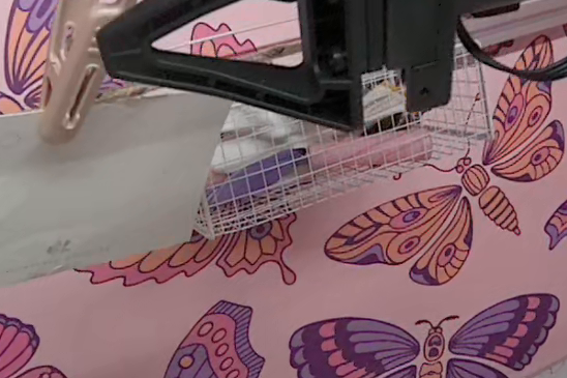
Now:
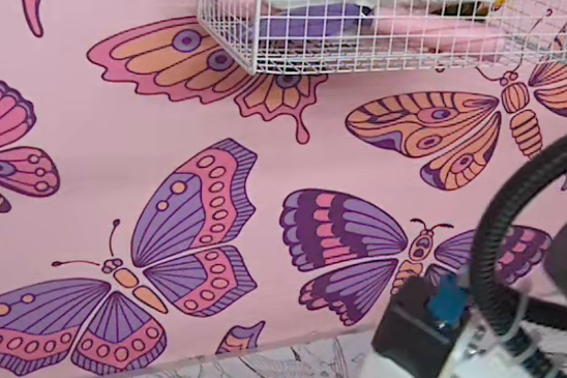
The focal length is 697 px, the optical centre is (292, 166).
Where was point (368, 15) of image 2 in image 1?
[304, 155]
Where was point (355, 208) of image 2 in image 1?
[359, 328]
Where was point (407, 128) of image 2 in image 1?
[384, 239]
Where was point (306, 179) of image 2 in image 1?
[305, 316]
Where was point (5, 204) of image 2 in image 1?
out of view
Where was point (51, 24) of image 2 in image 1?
hidden
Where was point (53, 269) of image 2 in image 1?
out of view
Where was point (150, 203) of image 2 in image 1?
out of view
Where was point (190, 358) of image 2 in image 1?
out of view
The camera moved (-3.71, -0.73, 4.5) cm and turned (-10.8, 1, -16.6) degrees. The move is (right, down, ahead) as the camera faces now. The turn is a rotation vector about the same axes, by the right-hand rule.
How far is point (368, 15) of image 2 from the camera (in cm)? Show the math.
Match in image 1: (304, 155)
Lens distortion: small, but non-square pixels can throw off triangulation
Depth ≈ 51.3 cm
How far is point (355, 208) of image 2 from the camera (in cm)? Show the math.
Match in image 1: (359, 328)
Lens distortion: small, but non-square pixels can throw off triangulation
Depth ≈ 74.0 cm
